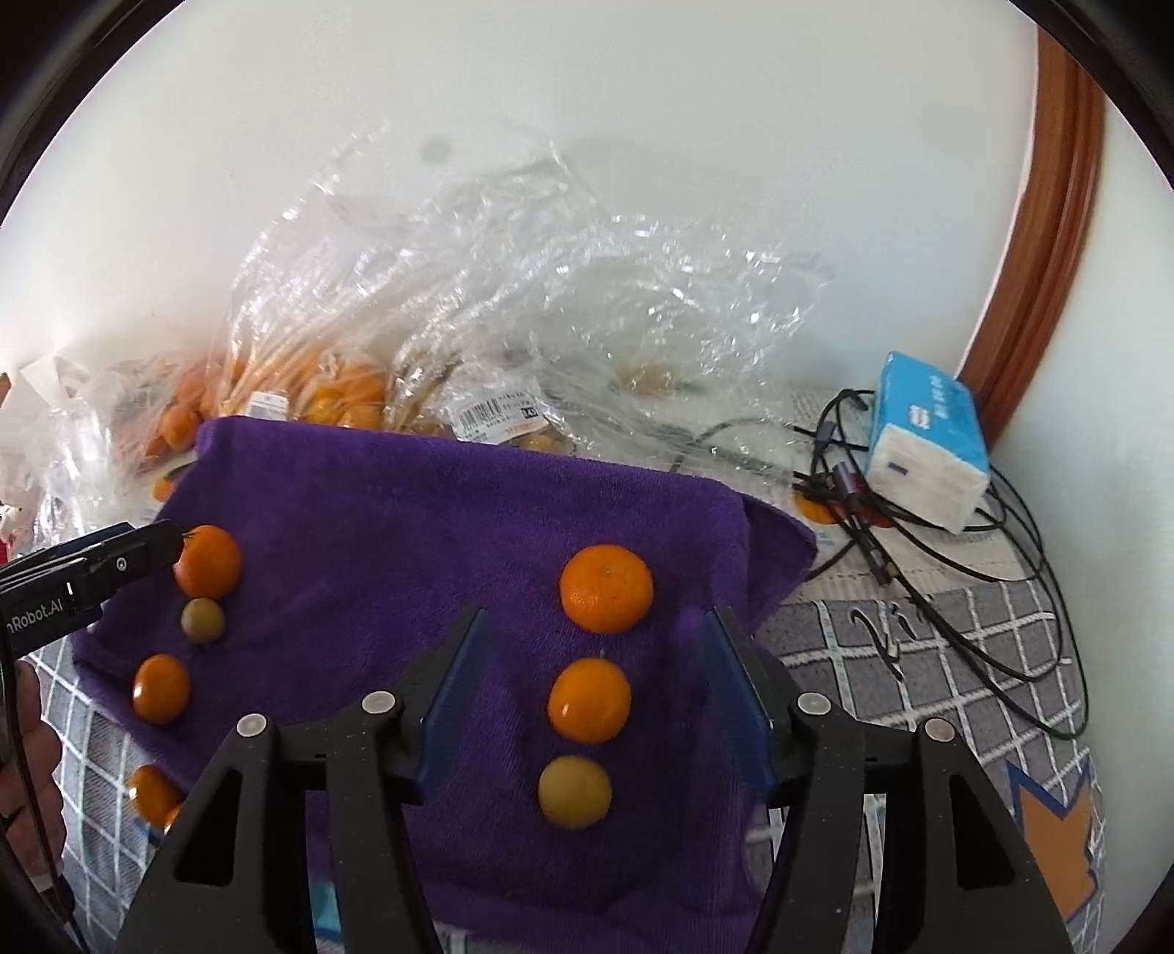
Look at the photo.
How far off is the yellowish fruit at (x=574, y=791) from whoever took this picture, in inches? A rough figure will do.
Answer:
5 inches.
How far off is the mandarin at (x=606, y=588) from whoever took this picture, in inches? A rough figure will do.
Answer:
7 inches.
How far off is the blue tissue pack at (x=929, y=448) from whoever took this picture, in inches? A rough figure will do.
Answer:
9 inches.
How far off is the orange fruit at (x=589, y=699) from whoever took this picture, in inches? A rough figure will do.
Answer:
6 inches.
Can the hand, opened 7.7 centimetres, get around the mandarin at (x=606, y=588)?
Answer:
Yes.
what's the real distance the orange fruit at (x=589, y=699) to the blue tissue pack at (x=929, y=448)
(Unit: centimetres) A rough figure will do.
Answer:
25 centimetres.
